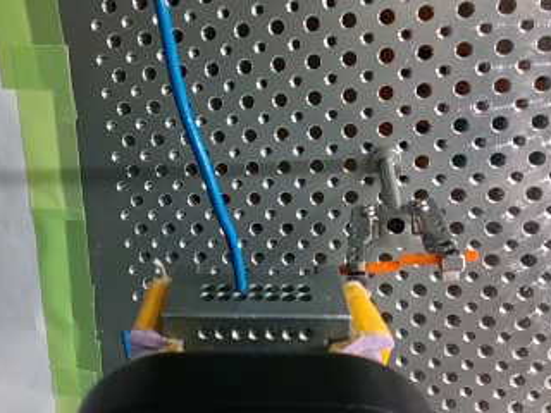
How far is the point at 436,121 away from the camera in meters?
0.298

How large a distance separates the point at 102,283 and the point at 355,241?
25.0 centimetres

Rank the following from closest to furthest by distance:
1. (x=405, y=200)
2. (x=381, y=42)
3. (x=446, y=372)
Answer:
1. (x=381, y=42)
2. (x=405, y=200)
3. (x=446, y=372)

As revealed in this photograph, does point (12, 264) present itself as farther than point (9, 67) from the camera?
Yes

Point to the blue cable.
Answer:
[205,164]

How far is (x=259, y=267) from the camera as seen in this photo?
34.0cm

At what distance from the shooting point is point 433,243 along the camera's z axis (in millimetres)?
161

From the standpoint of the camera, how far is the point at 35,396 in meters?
0.407

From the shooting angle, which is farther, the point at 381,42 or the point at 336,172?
the point at 336,172

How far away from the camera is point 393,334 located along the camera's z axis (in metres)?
0.338

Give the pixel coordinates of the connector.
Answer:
[253,314]

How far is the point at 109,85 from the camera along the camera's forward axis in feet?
1.064

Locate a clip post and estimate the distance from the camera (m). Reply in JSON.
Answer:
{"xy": [395, 229], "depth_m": 0.197}

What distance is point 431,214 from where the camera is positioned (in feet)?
0.607

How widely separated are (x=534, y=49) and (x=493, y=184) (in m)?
0.074

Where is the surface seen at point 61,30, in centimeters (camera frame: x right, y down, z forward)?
(-13.3, -10.9, 32.0)

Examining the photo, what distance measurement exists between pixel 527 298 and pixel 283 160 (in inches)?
6.60

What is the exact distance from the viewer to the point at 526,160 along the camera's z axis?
0.296 metres

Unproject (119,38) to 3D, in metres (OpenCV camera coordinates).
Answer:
(-0.096, -0.103, 0.319)

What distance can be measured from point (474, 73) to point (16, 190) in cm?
30.4
